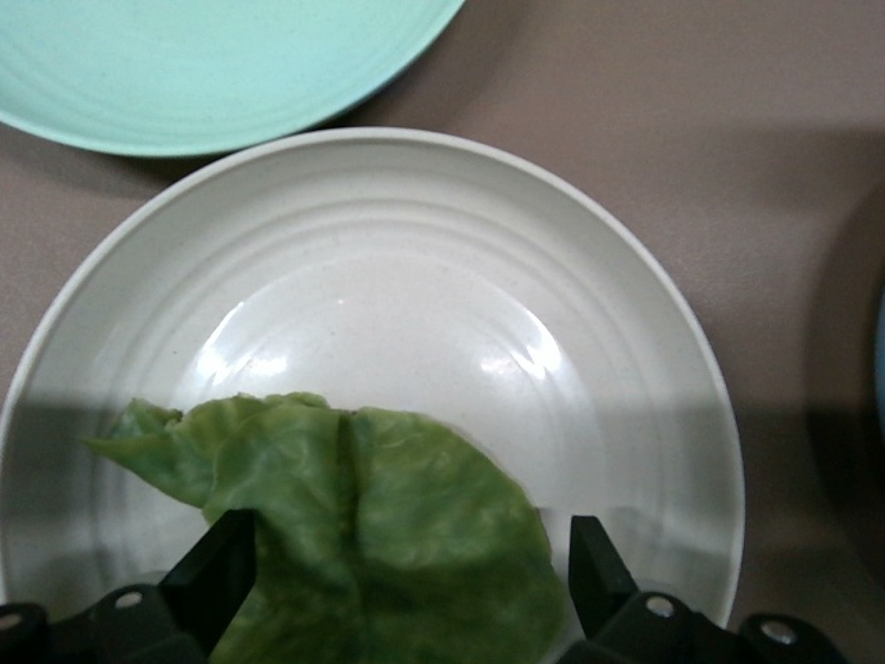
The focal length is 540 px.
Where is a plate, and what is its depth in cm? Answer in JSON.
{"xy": [392, 269], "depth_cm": 16.3}
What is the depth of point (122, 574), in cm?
15.4
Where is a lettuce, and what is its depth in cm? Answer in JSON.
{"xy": [404, 552], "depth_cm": 14.4}
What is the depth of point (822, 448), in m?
0.167
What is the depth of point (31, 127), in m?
0.141
